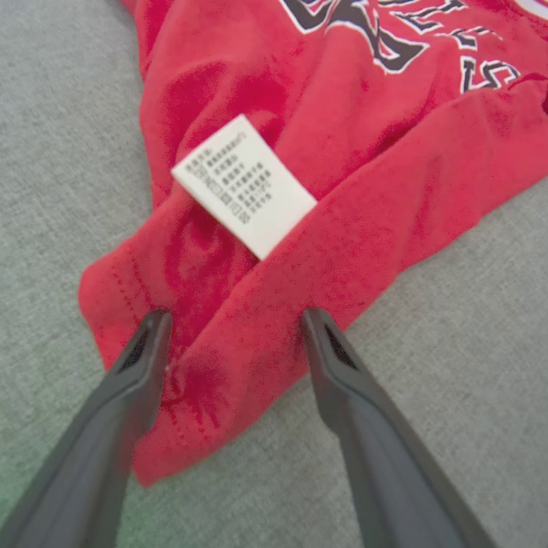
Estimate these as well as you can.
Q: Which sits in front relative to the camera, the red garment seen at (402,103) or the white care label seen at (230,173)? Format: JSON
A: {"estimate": "white care label"}
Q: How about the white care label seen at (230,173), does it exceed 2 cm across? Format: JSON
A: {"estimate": true}
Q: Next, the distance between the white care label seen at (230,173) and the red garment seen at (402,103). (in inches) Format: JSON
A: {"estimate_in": 3.9}
